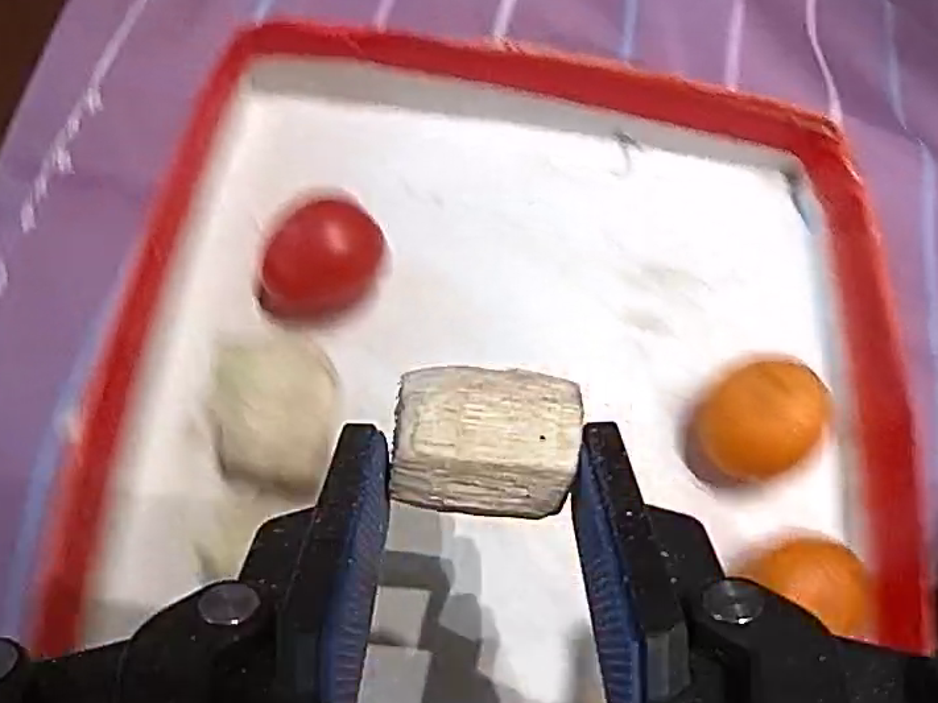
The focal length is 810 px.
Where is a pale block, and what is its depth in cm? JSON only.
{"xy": [484, 443], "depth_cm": 11.2}
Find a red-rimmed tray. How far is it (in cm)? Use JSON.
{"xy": [863, 275], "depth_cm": 22.6}
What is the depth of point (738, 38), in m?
0.284
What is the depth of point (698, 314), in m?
0.234
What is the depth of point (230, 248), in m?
0.227
